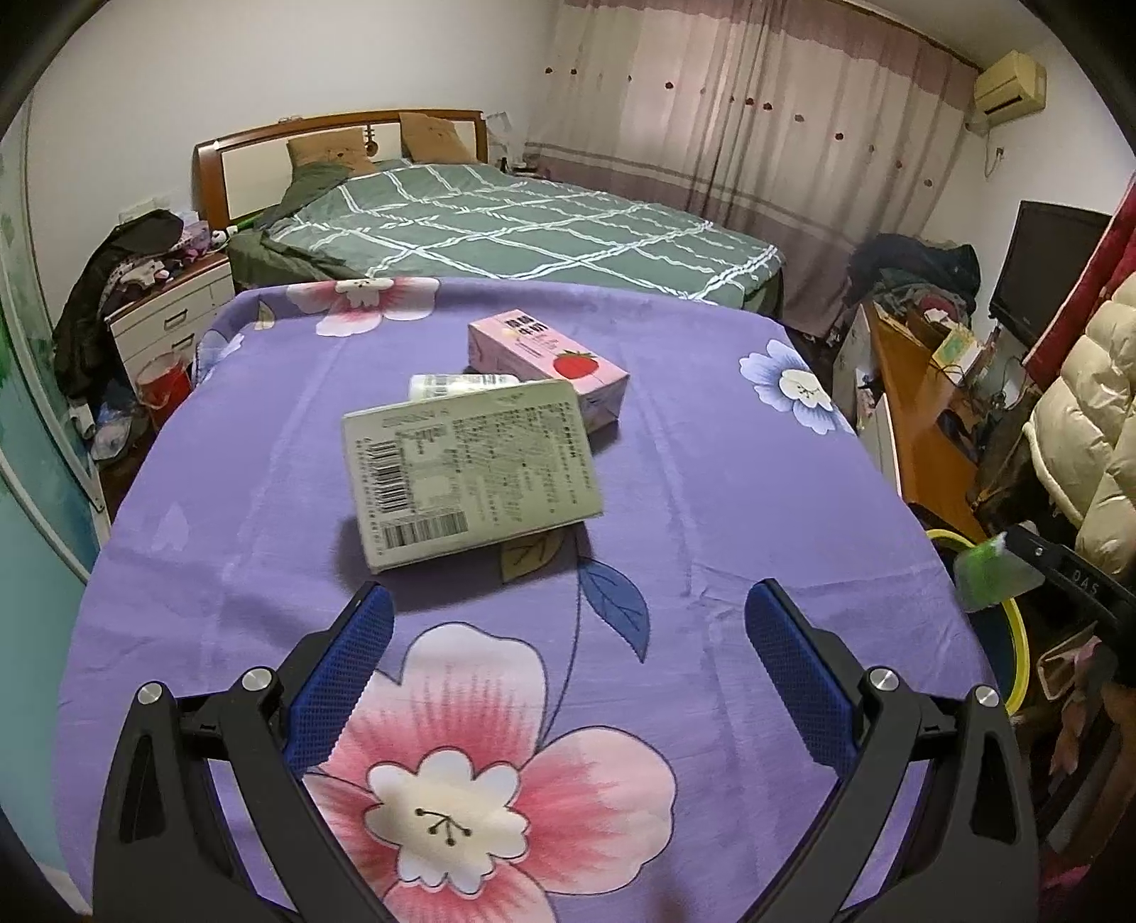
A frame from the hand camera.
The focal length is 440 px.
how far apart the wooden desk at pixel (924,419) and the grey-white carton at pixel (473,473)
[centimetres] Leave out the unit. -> 113.6
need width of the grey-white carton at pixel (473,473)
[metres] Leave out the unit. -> 0.073
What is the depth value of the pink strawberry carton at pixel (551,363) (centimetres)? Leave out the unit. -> 28.3
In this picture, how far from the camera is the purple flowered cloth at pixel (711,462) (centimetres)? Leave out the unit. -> 29.3
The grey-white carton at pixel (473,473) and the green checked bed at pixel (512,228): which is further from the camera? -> green checked bed
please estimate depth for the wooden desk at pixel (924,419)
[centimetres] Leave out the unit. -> 81.4
